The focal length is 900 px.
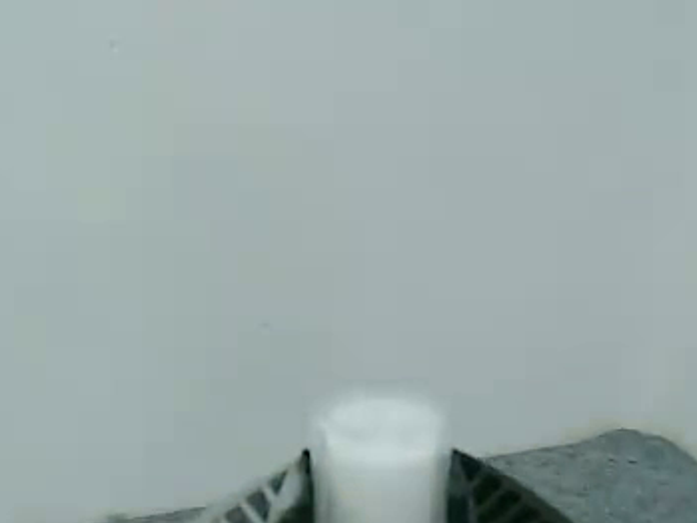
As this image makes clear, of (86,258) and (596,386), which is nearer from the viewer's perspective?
(86,258)

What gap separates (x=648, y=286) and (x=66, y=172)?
55.3cm

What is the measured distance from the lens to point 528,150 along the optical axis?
28.49 inches

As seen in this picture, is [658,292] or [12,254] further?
[658,292]

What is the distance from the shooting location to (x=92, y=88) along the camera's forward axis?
0.54 m

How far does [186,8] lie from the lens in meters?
0.56

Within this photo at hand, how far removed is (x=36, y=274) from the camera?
571 mm

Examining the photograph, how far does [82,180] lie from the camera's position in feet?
1.84

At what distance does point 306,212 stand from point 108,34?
0.17m

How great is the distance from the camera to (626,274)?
2.741 ft

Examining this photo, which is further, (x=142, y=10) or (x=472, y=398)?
(x=472, y=398)

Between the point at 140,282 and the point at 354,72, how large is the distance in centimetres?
20.0

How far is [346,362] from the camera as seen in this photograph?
2.333 feet

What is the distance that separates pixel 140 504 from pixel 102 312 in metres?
0.15

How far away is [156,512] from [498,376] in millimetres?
316

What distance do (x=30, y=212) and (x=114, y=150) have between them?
60mm

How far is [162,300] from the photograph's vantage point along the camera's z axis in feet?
2.04

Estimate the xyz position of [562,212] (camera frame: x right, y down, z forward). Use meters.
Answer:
(0.183, -0.042, 0.767)

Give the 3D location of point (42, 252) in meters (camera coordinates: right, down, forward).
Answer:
(-0.184, -0.005, 0.567)

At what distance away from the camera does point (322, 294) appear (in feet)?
2.23

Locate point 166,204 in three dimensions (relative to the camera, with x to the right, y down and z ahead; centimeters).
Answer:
(-11.5, -3.6, 59.2)
